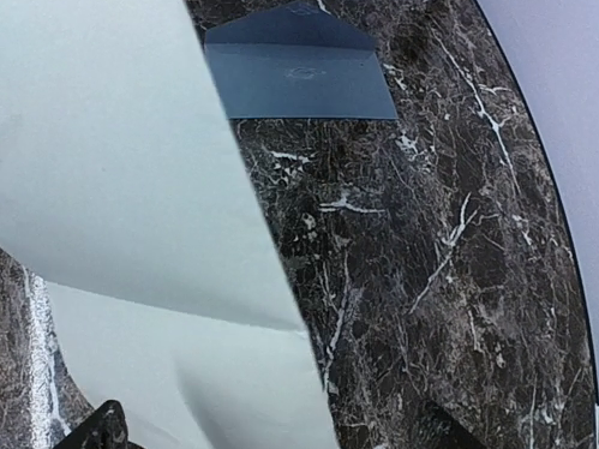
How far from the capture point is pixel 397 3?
0.563 m

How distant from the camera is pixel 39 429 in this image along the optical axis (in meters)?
0.262

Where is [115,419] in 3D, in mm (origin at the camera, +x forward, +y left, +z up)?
(85, 43, -47)

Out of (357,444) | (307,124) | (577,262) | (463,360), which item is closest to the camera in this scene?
(357,444)

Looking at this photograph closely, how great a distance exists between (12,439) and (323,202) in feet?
1.188

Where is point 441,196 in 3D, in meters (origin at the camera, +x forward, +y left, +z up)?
(0.445, -0.159, 0.031)

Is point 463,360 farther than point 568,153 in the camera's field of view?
No

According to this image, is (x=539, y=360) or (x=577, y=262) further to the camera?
(x=577, y=262)

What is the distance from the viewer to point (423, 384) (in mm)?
364

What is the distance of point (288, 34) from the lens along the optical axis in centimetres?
45.8

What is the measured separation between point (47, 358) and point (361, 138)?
14.96 inches

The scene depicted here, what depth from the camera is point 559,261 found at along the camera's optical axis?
1.528 feet

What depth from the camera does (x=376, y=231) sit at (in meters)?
0.407

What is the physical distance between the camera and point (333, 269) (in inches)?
15.01

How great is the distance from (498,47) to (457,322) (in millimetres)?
494

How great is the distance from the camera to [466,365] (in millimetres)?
382

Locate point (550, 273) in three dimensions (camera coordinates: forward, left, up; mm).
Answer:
(454, -318, -62)

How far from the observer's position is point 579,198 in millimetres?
493

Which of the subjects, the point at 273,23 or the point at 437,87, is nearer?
the point at 273,23

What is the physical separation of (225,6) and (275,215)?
0.291 metres

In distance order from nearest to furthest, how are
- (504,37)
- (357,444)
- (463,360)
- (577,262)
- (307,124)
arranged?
(357,444) < (463,360) < (307,124) < (577,262) < (504,37)

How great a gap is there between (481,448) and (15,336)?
0.353 m

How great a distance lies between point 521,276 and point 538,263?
0.127 ft
